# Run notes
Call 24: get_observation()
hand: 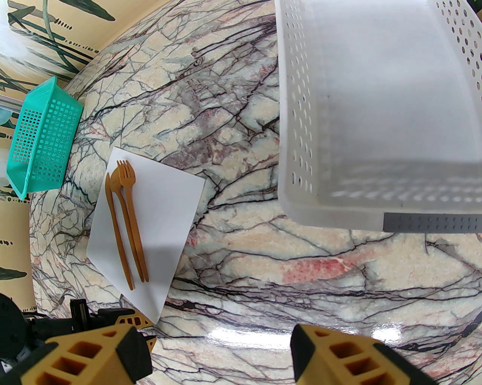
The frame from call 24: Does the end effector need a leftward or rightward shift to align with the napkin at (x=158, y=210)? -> left
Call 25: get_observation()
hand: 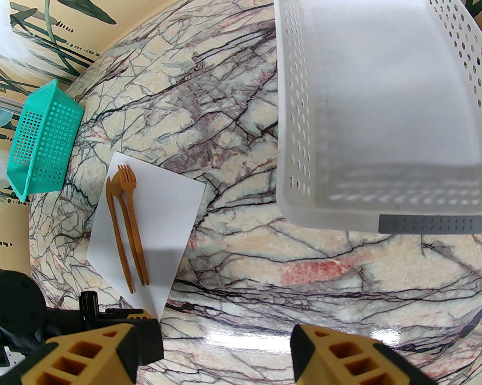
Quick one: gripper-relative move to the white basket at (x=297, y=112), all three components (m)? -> 0.060 m right; 0.058 m up; 0.134 m forward
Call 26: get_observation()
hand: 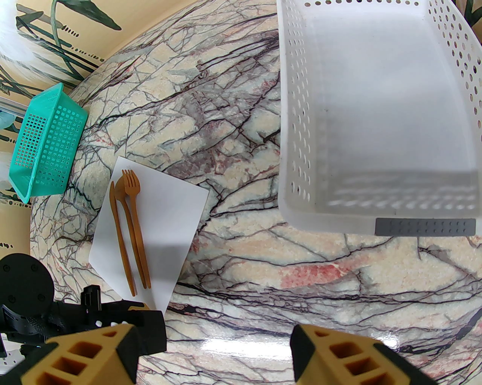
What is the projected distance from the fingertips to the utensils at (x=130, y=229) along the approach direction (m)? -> about 0.225 m
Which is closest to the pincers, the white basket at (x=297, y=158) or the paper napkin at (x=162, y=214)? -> the white basket
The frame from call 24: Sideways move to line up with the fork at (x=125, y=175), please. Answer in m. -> 0.130 m left
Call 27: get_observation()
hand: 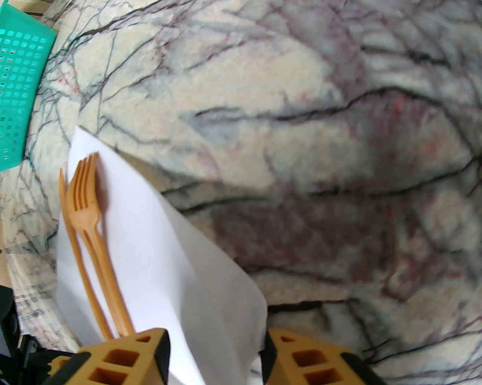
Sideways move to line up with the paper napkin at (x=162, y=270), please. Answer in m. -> 0.029 m left
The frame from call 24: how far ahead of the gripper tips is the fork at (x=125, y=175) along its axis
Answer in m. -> about 0.255 m
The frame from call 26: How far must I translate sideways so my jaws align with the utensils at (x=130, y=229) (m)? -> 0.126 m left
